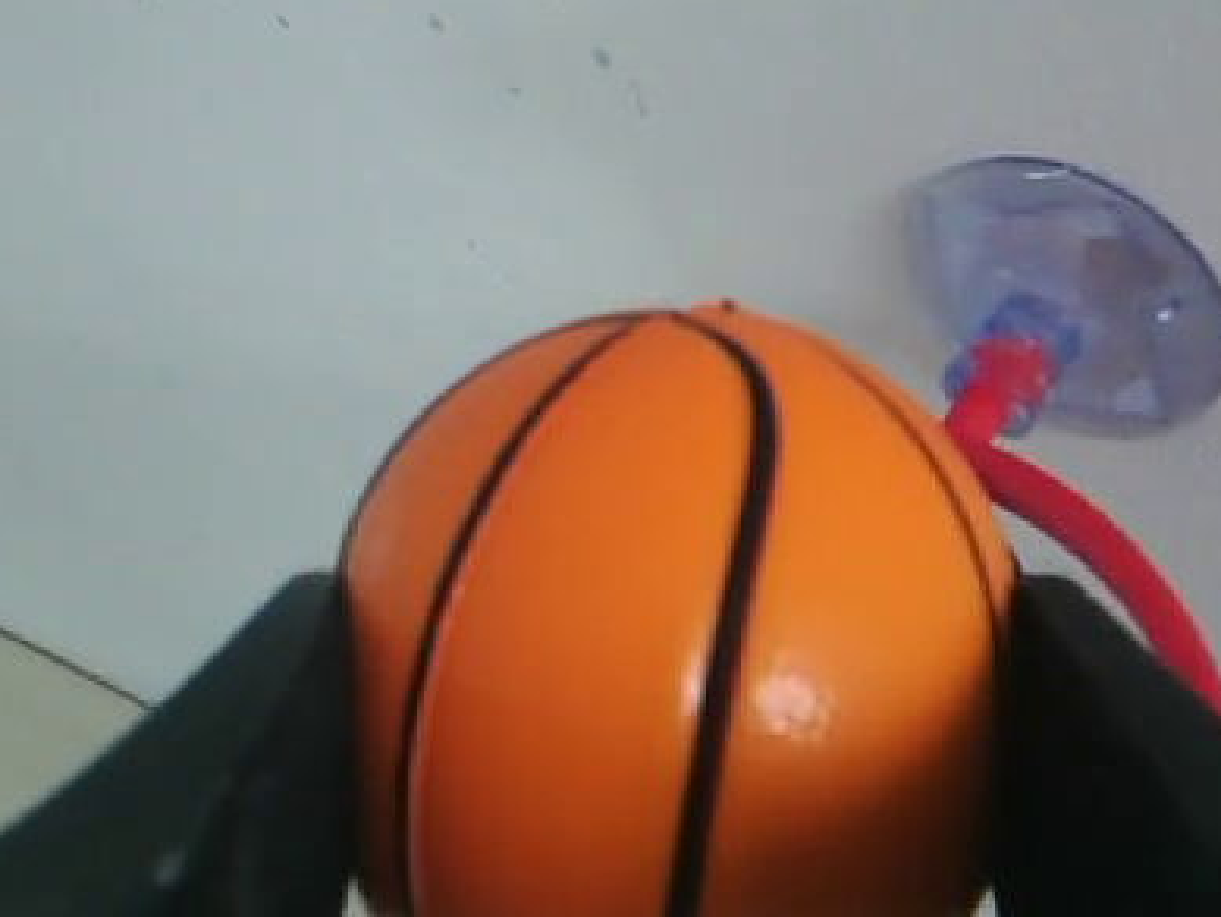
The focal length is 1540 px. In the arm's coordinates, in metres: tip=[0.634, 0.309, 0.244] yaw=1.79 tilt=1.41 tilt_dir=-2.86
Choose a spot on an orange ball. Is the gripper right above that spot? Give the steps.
Orange ball: at (679, 689)
Spot straight below the gripper: (679, 686)
Offset right in the picture ≈ 0.006 m
Offset up in the picture ≈ -0.018 m
Picture right, in the arm's axes = (cos(yaw), sin(yaw)) = (cos(1.79), sin(1.79)) = (-0.217, 0.976)
Picture up, in the arm's axes = (-sin(yaw), cos(yaw)) = (-0.976, -0.217)
Move = offset right · picture right + offset up · picture up = 0.006 · (-0.217, 0.976) + (-0.018) · (-0.976, -0.217) = (0.016, 0.010) m
Goal = tip + move = (0.634, 0.309) + (0.016, 0.010) = (0.650, 0.319) m
Length of the move = √(0.016² + 0.010²) = 0.019 m
Lined up (within 0.02 m)? 0.019 < 0.02, so yes
